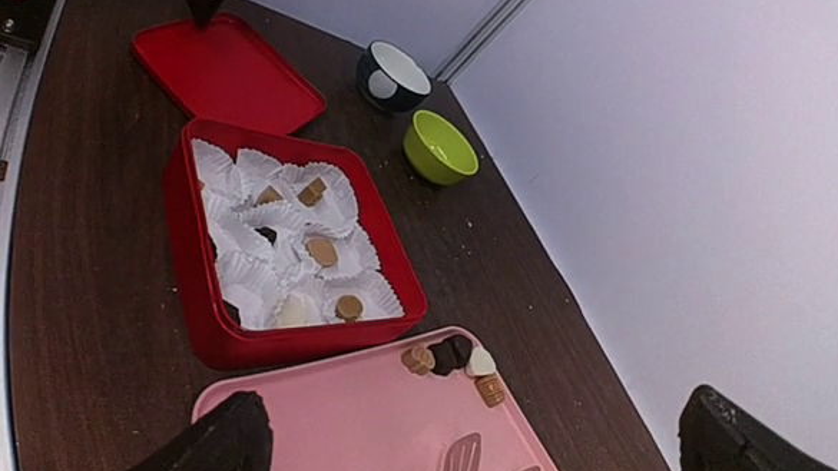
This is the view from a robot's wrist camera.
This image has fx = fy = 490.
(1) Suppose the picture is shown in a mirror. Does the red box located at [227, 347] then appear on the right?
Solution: Yes.
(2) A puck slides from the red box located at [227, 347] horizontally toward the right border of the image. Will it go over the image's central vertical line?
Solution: Yes.
